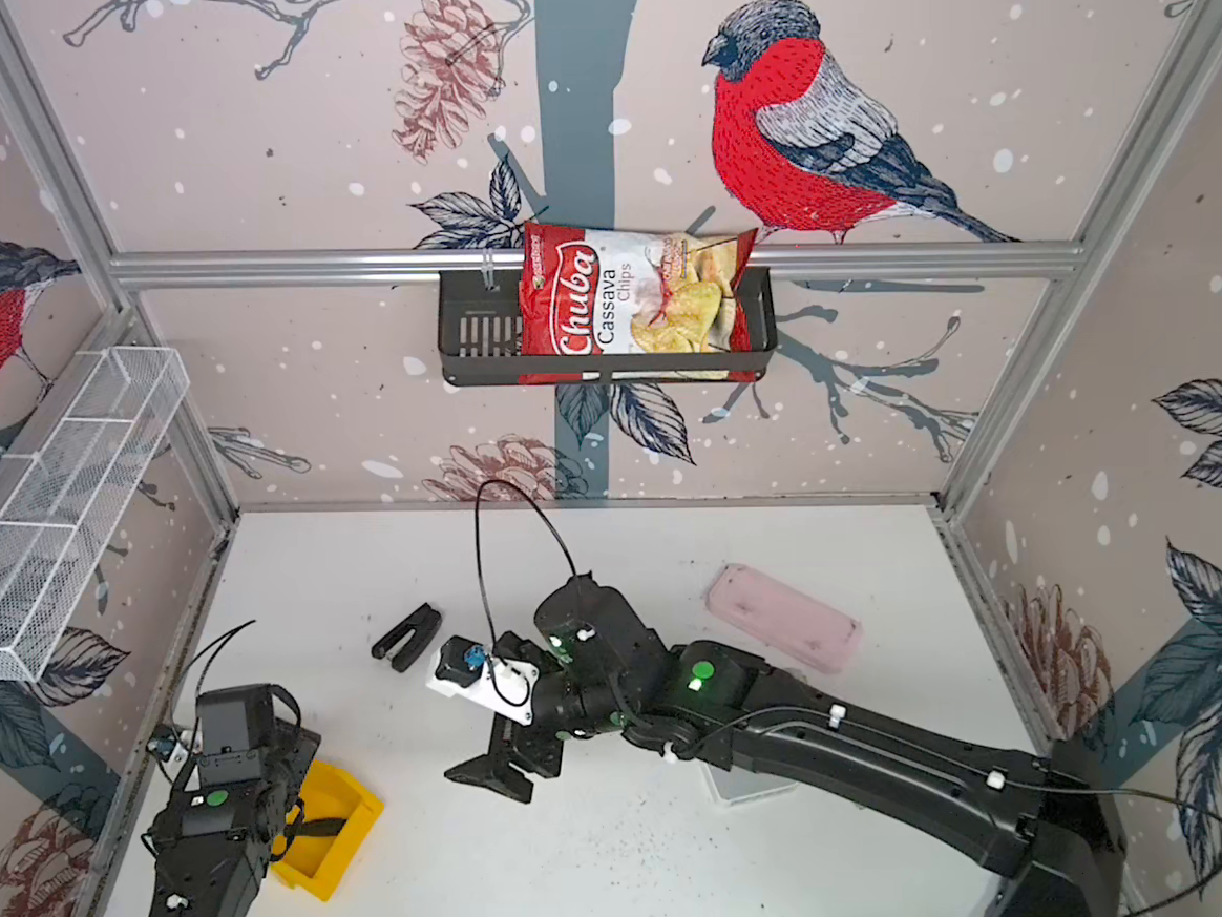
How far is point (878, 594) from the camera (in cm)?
112.7
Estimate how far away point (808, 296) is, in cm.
101.1
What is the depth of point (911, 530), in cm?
122.5
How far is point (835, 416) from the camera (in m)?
1.168
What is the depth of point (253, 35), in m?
0.788
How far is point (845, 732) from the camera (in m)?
0.496
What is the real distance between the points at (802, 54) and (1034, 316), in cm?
47.4
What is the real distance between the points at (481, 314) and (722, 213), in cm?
32.0
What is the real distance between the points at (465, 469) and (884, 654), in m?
0.682
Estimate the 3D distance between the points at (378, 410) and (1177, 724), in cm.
106.8
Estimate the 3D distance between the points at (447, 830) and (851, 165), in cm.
90.1
